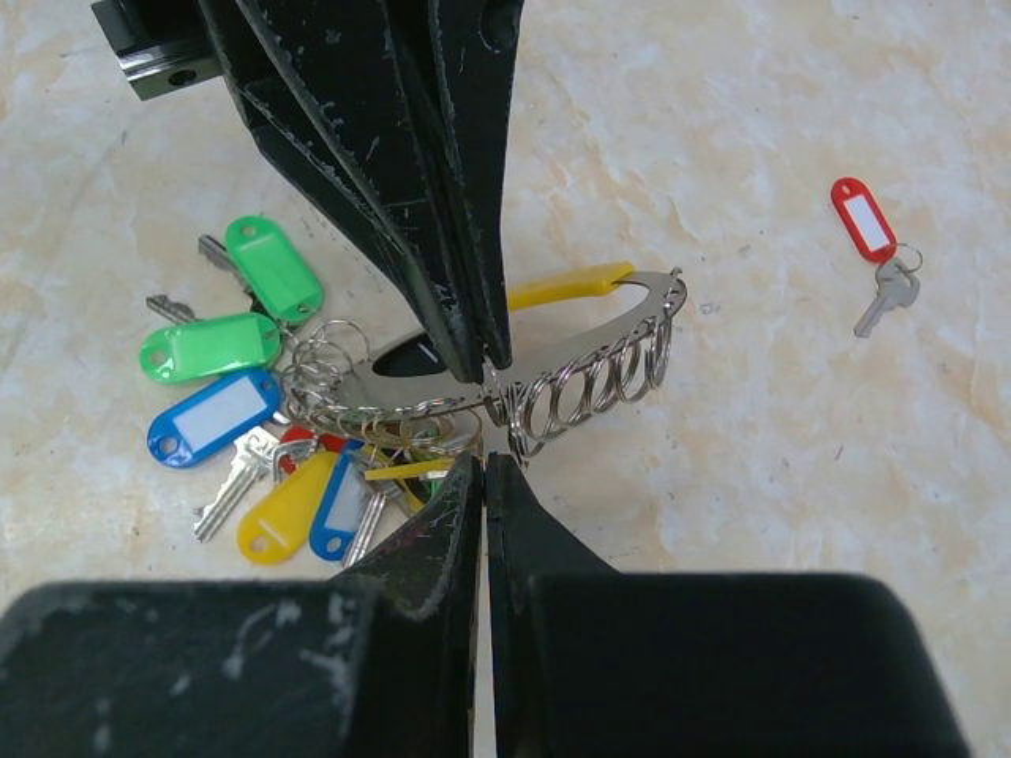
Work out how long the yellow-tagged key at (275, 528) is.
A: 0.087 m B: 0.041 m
B
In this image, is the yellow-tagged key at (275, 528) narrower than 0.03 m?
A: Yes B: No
A
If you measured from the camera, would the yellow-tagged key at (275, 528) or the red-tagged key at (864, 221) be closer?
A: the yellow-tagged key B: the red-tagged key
A
